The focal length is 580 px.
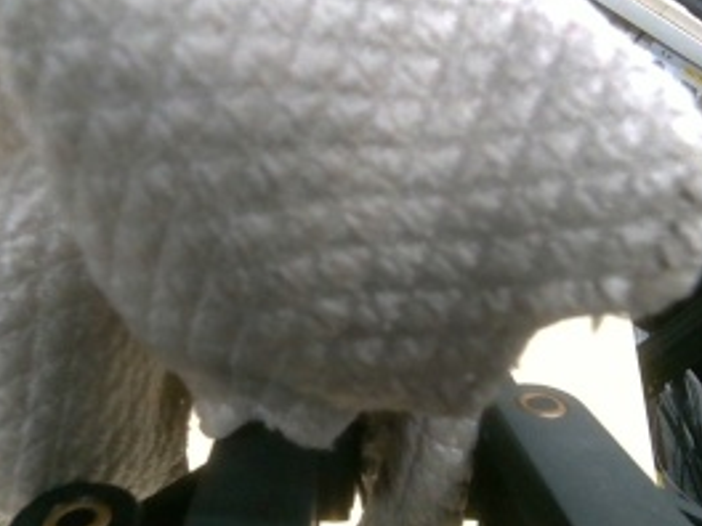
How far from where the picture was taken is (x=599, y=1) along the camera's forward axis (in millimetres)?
1352

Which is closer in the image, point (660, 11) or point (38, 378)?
point (38, 378)

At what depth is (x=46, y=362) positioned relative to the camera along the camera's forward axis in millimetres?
64

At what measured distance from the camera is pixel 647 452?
14.63 inches

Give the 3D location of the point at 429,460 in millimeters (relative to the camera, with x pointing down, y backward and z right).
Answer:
(24, -70, 9)

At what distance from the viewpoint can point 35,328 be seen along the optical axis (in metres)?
0.062

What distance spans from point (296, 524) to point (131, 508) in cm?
1.8

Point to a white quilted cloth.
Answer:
[291, 184]

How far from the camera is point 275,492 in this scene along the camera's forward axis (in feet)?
0.195

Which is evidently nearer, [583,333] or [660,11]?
[583,333]

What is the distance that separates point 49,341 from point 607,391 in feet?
1.305

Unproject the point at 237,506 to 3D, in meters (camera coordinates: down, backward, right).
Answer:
(0.025, -0.057, -0.011)

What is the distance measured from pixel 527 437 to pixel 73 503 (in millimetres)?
51

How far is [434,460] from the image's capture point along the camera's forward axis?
2.77 inches

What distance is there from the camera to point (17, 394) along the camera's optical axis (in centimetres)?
6.4

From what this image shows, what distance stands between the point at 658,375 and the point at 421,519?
1.605 metres

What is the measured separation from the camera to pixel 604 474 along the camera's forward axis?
0.204 feet
